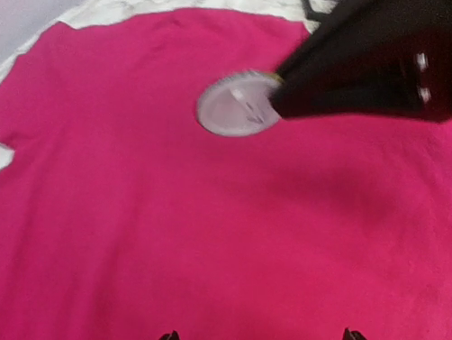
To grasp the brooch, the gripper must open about 0.031m.
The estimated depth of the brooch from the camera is 0.121m.
